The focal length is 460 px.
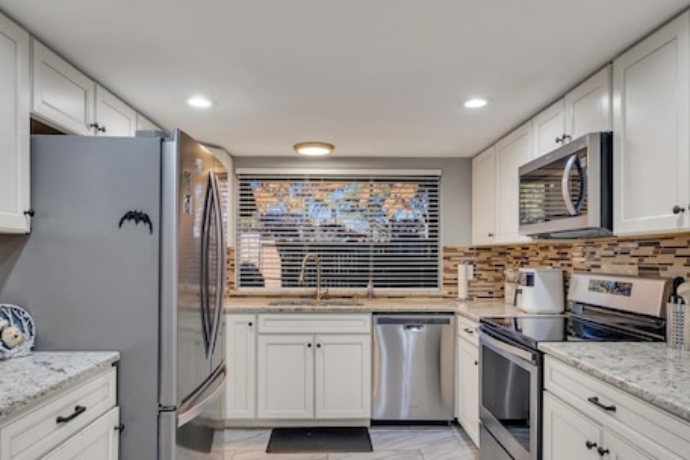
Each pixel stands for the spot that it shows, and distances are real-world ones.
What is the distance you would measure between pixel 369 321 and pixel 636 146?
6.73 ft

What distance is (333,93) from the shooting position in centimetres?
248

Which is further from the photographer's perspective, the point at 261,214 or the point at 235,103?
the point at 261,214

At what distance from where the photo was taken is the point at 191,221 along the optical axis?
6.27 ft

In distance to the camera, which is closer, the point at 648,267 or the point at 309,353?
the point at 648,267

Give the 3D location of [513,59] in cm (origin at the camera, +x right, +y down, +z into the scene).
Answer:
(73, -73, 207)

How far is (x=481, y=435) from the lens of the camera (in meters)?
2.68

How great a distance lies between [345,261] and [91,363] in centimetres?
259

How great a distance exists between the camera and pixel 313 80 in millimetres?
2309

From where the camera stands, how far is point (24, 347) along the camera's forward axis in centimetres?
165

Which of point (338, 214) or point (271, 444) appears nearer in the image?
point (271, 444)

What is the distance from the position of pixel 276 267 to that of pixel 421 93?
210cm

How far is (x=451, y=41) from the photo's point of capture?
1.90 m

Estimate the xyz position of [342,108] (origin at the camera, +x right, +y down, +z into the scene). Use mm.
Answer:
(-14, -691, 2716)

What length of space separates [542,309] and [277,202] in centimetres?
227

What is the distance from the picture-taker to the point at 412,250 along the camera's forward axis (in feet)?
13.3

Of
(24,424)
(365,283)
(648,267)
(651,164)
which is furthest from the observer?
(365,283)

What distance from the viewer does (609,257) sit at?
103 inches

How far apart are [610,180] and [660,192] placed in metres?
0.30

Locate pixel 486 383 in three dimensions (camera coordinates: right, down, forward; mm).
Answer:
(808, 882, 2594)

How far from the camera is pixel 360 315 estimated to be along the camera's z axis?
11.0 feet

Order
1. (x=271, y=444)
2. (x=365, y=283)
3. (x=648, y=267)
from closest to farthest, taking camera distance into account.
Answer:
1. (x=648, y=267)
2. (x=271, y=444)
3. (x=365, y=283)

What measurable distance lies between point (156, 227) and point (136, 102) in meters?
1.15
